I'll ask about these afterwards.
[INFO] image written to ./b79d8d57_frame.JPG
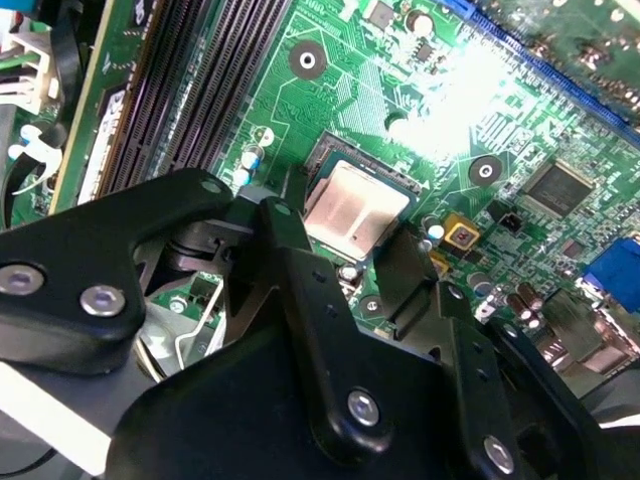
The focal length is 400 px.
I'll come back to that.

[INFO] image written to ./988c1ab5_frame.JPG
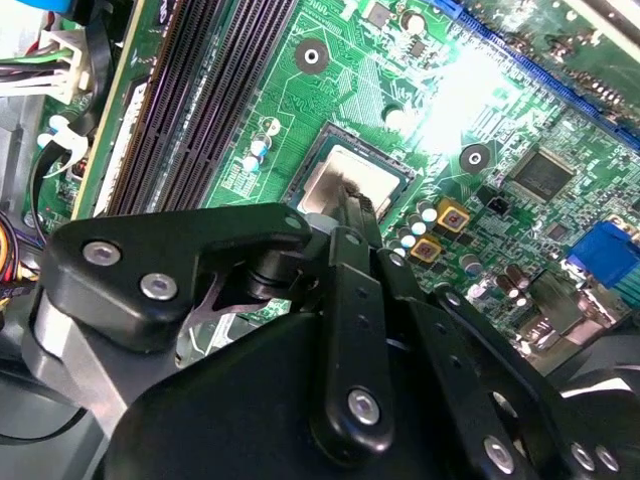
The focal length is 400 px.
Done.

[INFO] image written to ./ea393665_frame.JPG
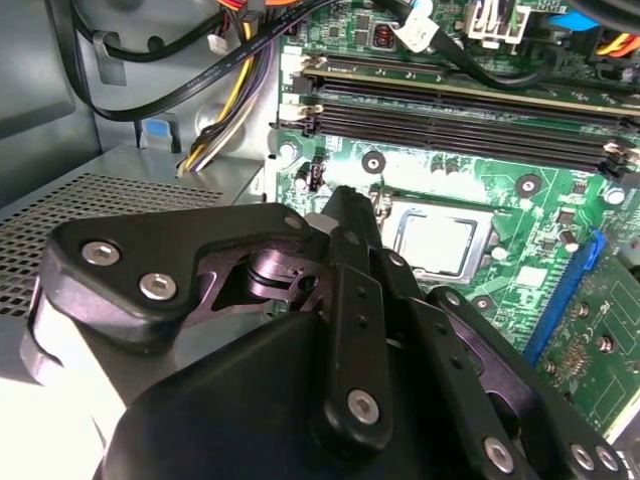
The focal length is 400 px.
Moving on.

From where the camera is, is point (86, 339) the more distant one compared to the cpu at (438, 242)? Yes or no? no
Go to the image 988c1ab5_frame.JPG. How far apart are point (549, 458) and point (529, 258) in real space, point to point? 116 mm
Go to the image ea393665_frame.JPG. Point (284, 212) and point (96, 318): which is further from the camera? point (284, 212)
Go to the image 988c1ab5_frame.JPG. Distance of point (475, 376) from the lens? 84 mm
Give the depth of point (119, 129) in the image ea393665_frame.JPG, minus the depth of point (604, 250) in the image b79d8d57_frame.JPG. 59 mm
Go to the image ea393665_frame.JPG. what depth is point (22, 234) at 145 mm
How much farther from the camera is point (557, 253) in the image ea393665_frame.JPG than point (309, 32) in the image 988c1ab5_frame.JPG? 72 mm
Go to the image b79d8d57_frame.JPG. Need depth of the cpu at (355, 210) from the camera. 150 mm
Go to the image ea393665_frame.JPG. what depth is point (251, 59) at 176 mm
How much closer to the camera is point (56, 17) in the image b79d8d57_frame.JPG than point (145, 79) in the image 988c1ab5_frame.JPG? 23 mm
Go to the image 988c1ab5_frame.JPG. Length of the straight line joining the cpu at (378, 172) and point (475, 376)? 92 mm
